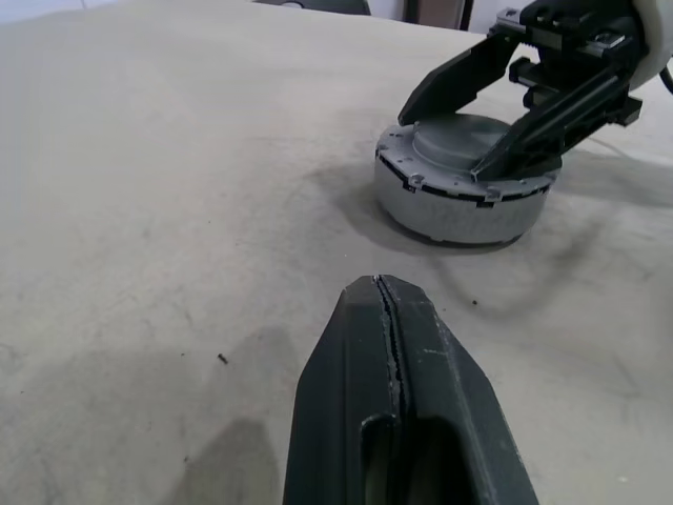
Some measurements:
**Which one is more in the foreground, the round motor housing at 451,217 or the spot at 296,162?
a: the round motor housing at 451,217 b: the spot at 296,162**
a

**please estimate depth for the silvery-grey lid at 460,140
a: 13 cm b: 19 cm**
b

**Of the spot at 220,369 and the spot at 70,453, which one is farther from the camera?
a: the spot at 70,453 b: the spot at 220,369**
b

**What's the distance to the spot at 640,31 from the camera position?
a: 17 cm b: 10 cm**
a

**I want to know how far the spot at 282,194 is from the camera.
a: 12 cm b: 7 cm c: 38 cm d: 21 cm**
d

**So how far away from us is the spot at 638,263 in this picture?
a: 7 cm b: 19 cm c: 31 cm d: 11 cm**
b

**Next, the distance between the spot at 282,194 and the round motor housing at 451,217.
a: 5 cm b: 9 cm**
b

